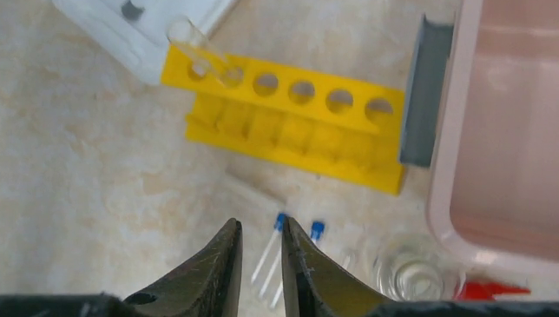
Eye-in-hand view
Not the pixel distance, the real one: how far is pixel (x=367, y=100) from pixel (x=199, y=169), in m? Leave out the unit.
0.207
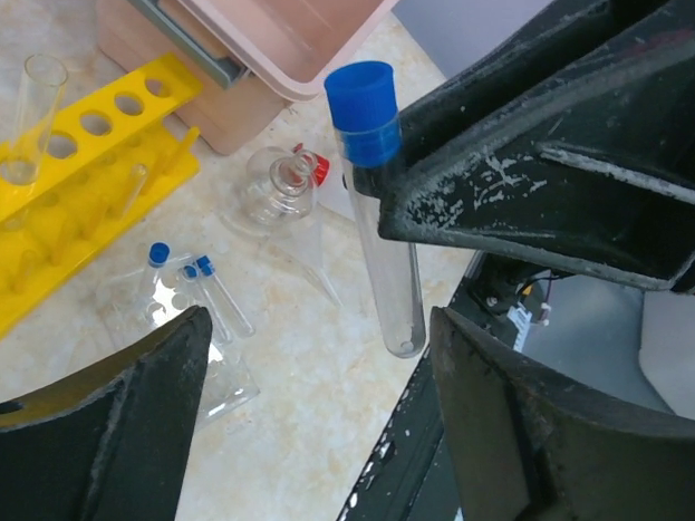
Not the pixel distance, the real one: how far is pixel (x=667, y=37) from pixel (x=314, y=490), in m? Leave out the unit.
0.422
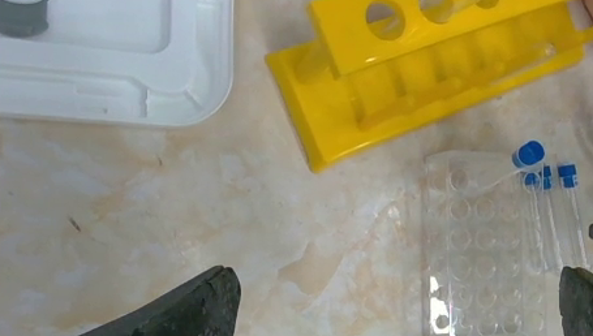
Not the pixel distance, the real one: how far is pixel (x=266, y=121) from pixel (x=220, y=245), in m? Leave out the unit.
0.080
